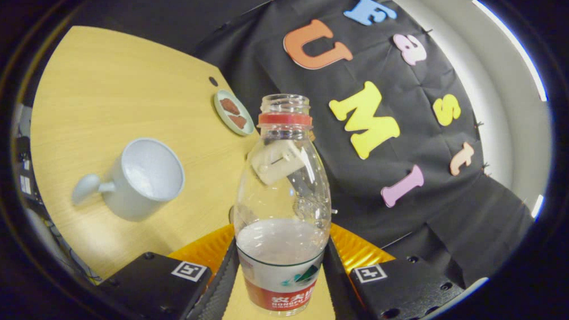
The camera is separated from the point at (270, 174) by 96 mm.
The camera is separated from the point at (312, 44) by 752 mm.
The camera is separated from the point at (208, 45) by 753 mm.
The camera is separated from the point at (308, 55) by 770 mm.
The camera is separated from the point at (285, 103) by 98 mm.
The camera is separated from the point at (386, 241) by 1029 mm.
